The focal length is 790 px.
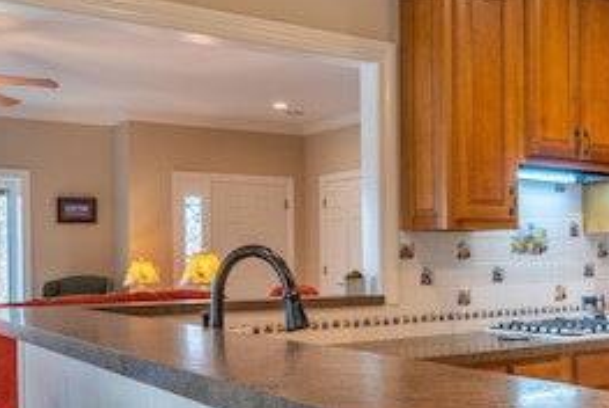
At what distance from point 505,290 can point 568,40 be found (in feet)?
3.96

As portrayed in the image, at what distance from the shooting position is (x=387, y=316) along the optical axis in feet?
11.1

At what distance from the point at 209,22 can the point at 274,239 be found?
550 cm

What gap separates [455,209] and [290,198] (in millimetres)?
5384

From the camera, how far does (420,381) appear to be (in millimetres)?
987

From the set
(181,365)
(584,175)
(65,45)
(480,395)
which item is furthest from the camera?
(65,45)

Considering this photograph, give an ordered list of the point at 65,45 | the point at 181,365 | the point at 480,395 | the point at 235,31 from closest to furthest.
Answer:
the point at 480,395 < the point at 181,365 < the point at 235,31 < the point at 65,45

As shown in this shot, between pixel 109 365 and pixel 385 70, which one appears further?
pixel 385 70

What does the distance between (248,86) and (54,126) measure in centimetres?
233

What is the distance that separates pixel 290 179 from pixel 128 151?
5.63ft

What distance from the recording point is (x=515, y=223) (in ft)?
11.2

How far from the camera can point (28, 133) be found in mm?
7829

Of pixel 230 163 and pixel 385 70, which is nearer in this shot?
pixel 385 70

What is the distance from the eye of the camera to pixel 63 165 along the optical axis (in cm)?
796

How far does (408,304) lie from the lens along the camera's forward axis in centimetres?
347

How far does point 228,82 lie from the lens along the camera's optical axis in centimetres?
647

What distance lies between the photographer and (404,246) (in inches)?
136

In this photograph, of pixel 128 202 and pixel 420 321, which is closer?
pixel 420 321

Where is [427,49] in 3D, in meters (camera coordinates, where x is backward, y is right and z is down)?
(-3.35, 0.52, -0.64)

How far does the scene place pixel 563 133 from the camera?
3.52m

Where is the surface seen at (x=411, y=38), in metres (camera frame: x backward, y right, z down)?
(-3.45, 0.47, -0.71)

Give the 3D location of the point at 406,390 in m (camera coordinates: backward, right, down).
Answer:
(-0.92, 0.12, 0.22)

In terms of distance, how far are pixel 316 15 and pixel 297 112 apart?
445cm
